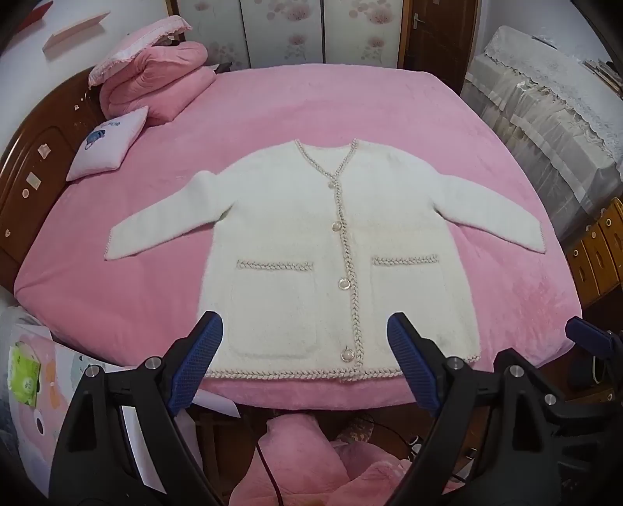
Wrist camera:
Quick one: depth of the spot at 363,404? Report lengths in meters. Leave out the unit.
0.405

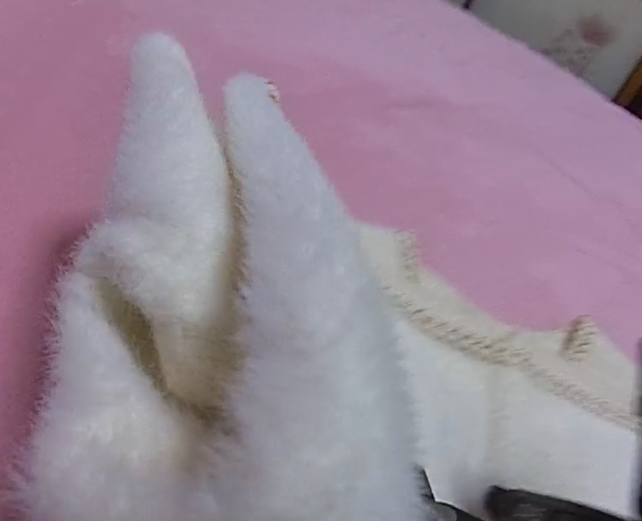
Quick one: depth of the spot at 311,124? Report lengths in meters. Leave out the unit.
0.461

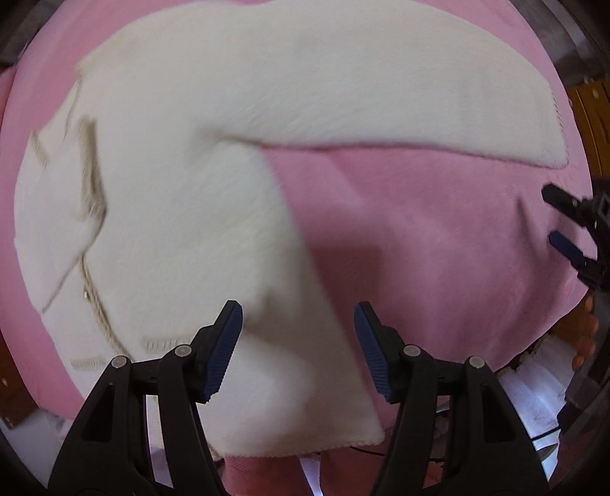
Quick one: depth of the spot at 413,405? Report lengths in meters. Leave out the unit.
0.047

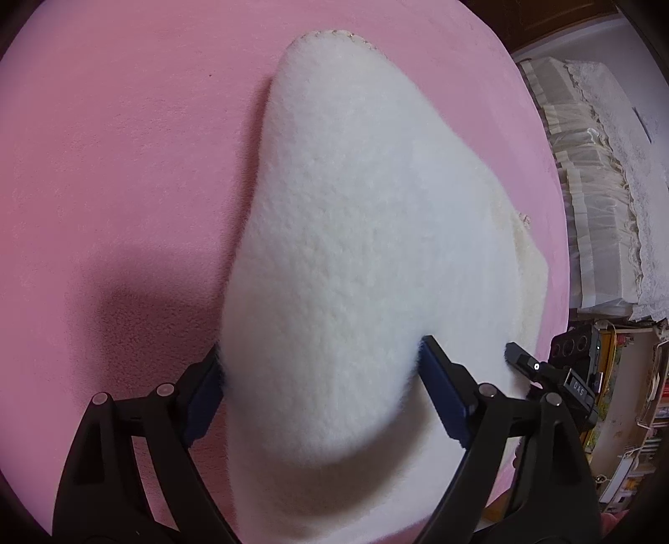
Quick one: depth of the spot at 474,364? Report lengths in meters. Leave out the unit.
0.165

